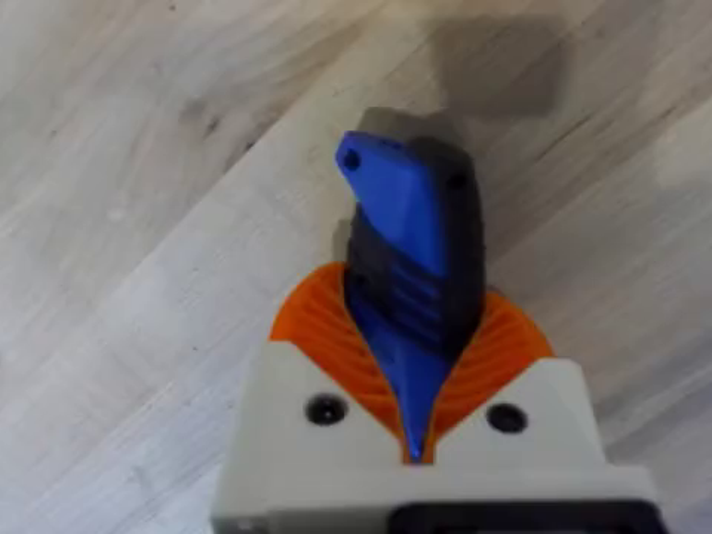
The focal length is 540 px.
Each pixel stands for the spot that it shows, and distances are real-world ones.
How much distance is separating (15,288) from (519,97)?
233 millimetres

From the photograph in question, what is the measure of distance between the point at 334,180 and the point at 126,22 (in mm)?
91

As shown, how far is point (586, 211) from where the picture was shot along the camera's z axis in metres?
0.193

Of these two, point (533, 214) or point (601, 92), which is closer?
point (601, 92)

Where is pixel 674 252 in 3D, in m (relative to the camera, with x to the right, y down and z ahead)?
(0.118, -0.005, 0.192)

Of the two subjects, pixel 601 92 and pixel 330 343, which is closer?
pixel 330 343

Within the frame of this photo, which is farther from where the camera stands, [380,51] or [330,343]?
[380,51]

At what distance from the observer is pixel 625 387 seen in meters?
0.220

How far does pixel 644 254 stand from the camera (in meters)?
0.195

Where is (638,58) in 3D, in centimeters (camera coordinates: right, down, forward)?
(9.2, -6.8, 16.9)

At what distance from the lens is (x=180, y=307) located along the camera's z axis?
245 mm

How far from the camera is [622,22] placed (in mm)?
166

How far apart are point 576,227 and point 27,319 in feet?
0.810

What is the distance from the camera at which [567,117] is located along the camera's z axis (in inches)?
7.11

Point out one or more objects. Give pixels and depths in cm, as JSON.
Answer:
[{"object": "screwdriver", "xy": [413, 239], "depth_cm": 16.1}]

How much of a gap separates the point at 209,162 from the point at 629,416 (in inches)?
7.97

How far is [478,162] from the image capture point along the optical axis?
7.60 inches

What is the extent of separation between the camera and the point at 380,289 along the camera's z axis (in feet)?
0.557
